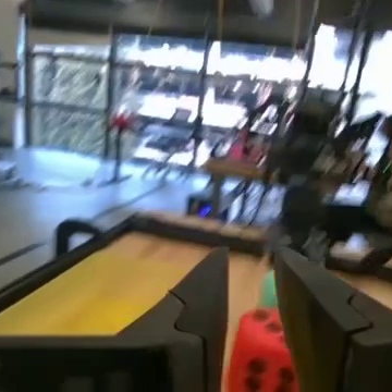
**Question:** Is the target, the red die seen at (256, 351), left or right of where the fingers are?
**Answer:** right

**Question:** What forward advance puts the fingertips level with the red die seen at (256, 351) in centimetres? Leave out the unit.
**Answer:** 16.1

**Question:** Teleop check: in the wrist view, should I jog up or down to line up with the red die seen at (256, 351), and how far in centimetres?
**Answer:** down by 18.7

